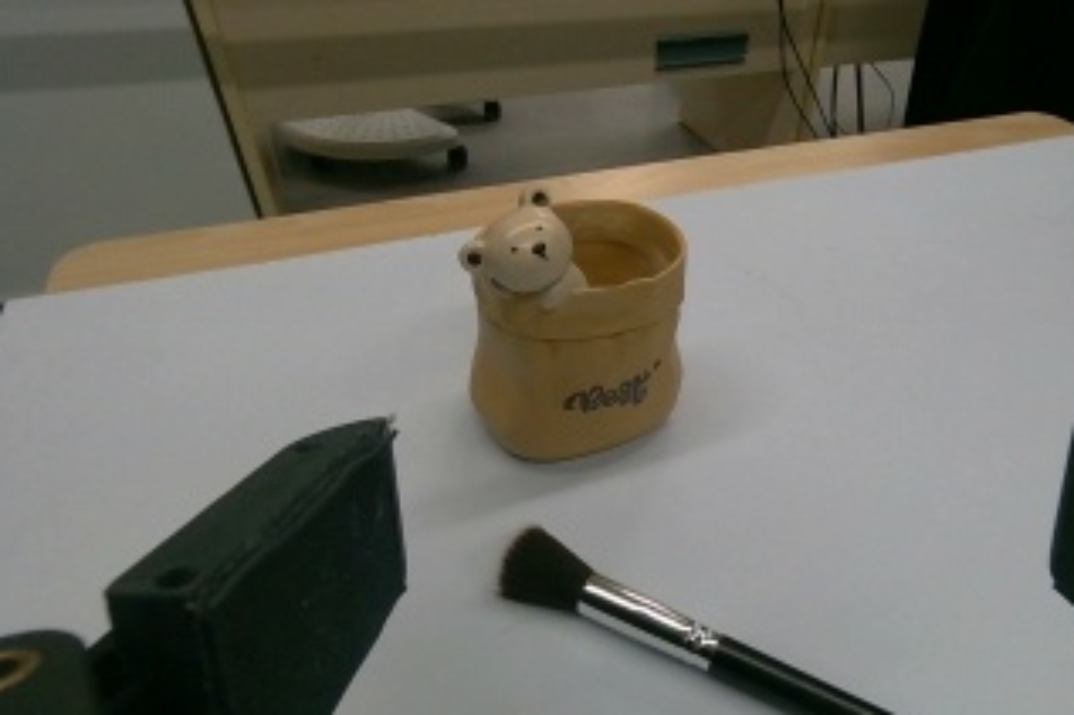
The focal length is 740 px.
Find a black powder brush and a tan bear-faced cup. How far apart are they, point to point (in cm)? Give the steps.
Black powder brush: at (730, 652), depth ≈ 21.8 cm
Tan bear-faced cup: at (581, 340), depth ≈ 25.0 cm
Gap in the image plane ≈ 10.6 cm
Depth gap = 25.0 - 21.8 = 3.2 cm
Total distance = √(gap in the image plane² + depth gap²) = √(10.6² + 3.2²) = 11.1 cm
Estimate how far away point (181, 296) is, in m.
0.360
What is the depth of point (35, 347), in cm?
32.6
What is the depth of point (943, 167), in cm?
53.1
